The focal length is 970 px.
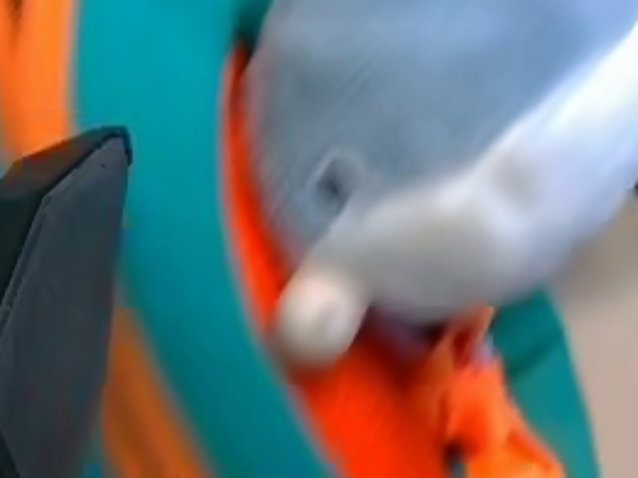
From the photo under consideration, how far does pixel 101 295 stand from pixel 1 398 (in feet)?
0.10

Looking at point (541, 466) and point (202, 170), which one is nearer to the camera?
point (202, 170)

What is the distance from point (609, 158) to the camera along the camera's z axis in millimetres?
157

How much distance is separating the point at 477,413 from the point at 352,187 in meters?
0.11

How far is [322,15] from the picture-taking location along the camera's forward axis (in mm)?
159

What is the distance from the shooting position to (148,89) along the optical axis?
0.16 m

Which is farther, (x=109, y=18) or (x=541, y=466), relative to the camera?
(x=541, y=466)

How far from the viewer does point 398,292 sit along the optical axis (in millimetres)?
169

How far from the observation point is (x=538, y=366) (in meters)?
0.28

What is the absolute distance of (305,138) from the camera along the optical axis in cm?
16.3

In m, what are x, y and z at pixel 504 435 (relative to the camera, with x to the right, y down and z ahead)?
(0.047, 0.049, 0.255)

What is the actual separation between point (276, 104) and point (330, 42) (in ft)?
0.05

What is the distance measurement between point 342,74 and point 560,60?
0.04 metres

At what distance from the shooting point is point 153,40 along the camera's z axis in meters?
0.16

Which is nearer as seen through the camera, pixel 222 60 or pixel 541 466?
pixel 222 60

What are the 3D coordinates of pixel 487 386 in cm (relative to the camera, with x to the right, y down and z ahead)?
(4.3, 3.7, 25.3)

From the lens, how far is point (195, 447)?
17.2 centimetres

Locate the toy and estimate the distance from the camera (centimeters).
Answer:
(484, 111), 15.2 centimeters
